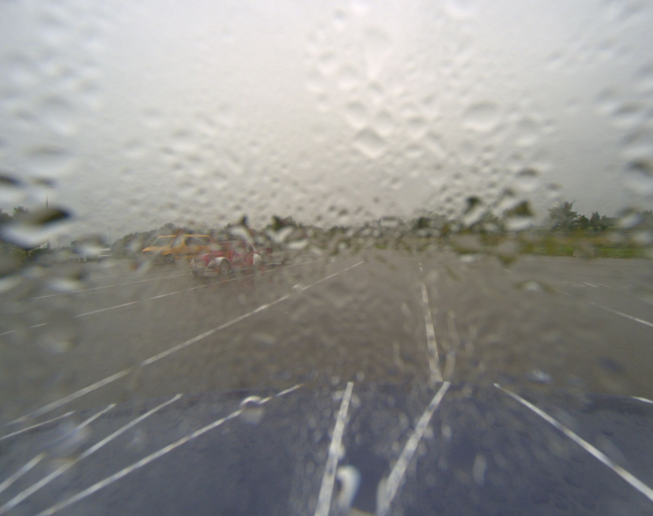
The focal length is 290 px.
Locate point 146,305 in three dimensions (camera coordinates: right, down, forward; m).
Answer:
(-4.59, 1.21, 7.96)

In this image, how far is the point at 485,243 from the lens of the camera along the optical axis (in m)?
22.9

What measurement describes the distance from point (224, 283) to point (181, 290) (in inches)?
80.4

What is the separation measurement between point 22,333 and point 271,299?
4.66 metres

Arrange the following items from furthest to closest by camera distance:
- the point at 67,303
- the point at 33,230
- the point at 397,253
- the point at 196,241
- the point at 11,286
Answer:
1. the point at 33,230
2. the point at 196,241
3. the point at 397,253
4. the point at 11,286
5. the point at 67,303

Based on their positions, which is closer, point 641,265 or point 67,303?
point 67,303

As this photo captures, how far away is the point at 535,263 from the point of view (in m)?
13.4

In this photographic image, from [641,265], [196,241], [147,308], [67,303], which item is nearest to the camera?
[147,308]

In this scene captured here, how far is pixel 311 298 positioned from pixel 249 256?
6.71 meters

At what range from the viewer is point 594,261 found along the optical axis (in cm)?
1351

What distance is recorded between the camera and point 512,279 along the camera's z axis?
32.6 feet

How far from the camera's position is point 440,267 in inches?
556

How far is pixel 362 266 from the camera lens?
51.9 ft

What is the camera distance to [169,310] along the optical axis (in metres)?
7.48

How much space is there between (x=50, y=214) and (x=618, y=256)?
5653cm

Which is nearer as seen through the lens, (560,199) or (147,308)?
(147,308)

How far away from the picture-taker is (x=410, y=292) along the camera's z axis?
8306mm

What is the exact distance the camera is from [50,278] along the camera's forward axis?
15.3 meters

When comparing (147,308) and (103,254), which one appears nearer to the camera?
(147,308)

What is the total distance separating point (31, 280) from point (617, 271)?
25573 millimetres

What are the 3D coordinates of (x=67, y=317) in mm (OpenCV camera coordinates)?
(-5753, 1305, 7088)

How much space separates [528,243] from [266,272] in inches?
728

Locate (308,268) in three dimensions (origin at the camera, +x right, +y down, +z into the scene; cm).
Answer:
(-86, 51, 1585)
